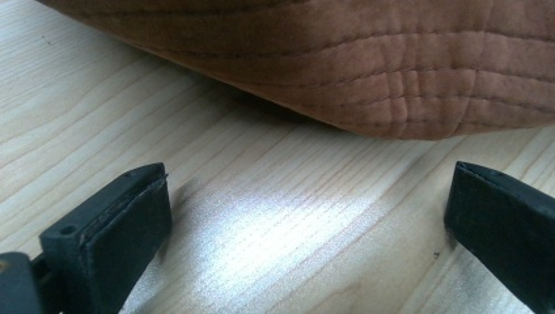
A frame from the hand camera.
Answer this for the image: point <471, 140> closer to the camera than point <193, 300>? Answer in JSON. -> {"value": false}
How much distance separates the camera from point <75, 200> (mm)? Answer in JSON. -> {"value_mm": 101}
For this image, is point <371, 139> less than 79 millimeters away from the camera? Answer in JSON. -> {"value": false}
